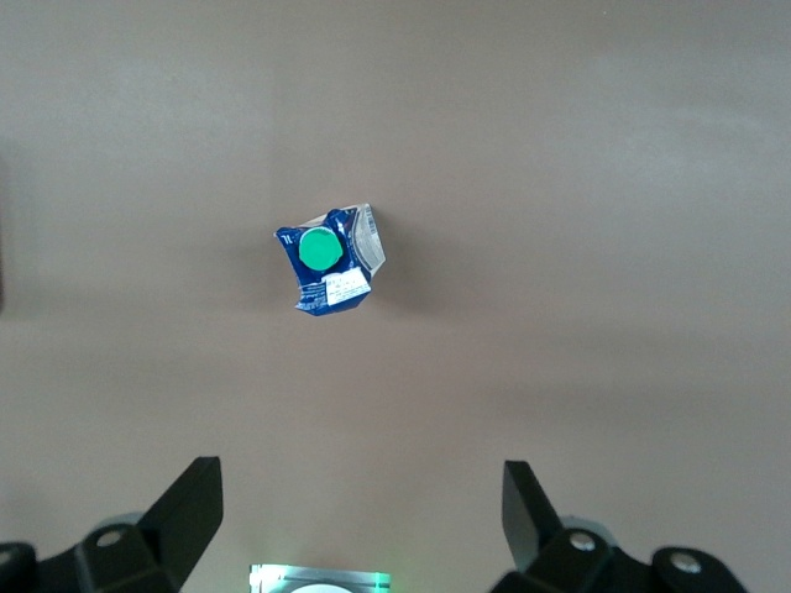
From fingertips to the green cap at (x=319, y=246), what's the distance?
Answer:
0.24 metres
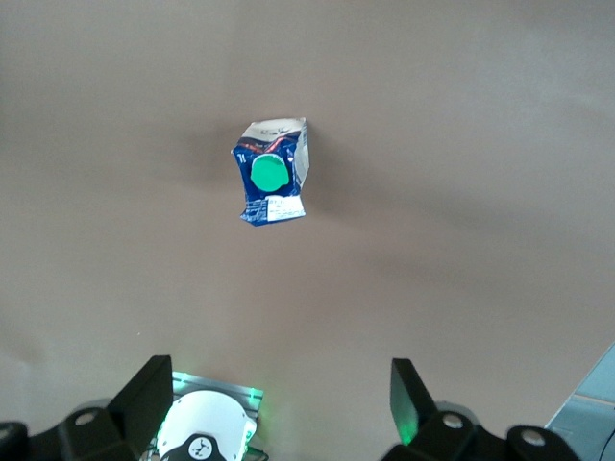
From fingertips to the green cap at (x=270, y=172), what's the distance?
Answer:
0.21 metres
